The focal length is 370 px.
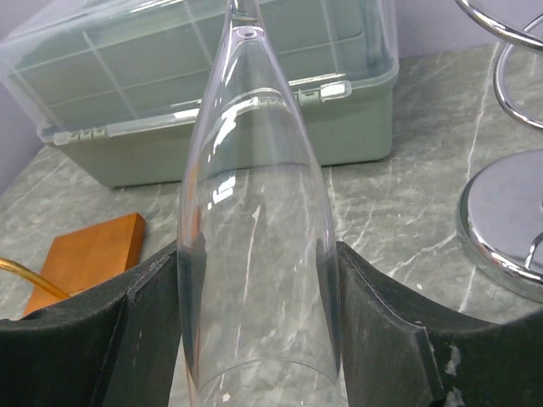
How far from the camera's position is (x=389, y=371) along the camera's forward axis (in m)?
0.067

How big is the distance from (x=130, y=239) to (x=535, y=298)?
384mm

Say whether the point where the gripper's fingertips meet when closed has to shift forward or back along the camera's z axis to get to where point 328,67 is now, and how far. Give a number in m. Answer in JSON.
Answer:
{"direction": "forward", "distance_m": 0.165}

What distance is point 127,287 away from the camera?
93 mm

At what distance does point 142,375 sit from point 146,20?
1.046ft

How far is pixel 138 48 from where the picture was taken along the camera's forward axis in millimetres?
342

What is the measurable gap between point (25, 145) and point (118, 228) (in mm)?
425

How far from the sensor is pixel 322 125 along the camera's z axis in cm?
35.0

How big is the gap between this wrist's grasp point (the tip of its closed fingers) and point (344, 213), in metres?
0.233

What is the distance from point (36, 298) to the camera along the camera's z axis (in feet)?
1.321

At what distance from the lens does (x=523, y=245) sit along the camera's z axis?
0.888 feet

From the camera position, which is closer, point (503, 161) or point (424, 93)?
point (503, 161)

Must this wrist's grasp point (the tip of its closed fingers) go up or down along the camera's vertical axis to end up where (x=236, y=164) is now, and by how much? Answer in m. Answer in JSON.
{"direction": "up", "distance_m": 0.030}

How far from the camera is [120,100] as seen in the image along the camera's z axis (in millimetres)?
388

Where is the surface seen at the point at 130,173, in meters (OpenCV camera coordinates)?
(-0.185, -0.040, 0.484)

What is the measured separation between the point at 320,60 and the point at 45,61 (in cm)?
28.1

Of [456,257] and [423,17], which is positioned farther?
[423,17]

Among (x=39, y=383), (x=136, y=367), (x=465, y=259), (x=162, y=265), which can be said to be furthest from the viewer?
(x=465, y=259)

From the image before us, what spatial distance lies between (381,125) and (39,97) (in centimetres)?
37.0

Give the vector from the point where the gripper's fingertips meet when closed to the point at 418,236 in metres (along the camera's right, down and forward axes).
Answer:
(0.134, 0.012, 0.175)

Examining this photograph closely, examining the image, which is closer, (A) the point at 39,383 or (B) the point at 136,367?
(A) the point at 39,383

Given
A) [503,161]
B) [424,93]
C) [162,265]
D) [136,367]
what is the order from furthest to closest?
[424,93] > [503,161] > [162,265] > [136,367]

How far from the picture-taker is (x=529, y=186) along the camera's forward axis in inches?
11.76

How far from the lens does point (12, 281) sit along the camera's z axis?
47.1 centimetres

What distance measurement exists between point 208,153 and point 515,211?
27.6 centimetres

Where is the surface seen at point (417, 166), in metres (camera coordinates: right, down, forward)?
(0.151, -0.038, 0.377)

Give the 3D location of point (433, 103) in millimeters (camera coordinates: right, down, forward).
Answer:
(193, -119, 433)
